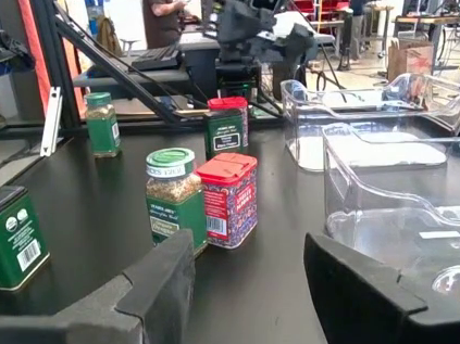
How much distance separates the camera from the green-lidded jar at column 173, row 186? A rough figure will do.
Roughly 13in.
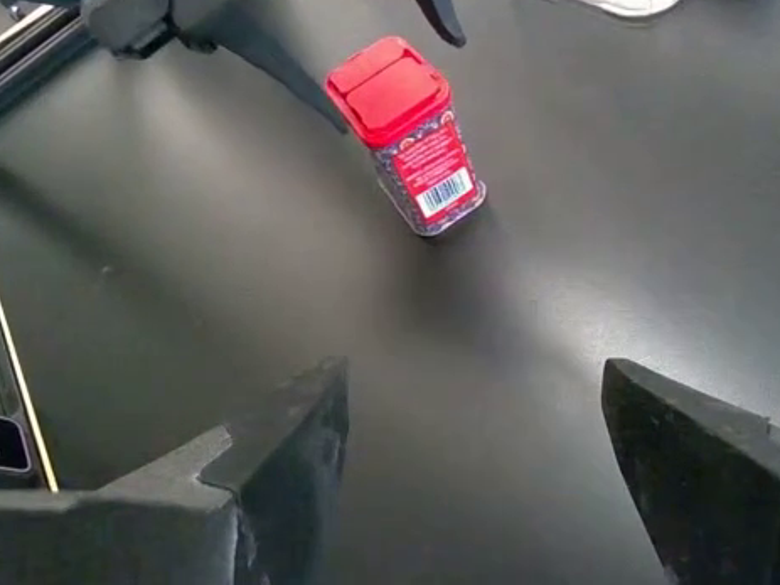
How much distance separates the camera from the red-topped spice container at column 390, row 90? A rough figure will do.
Roughly 10in.
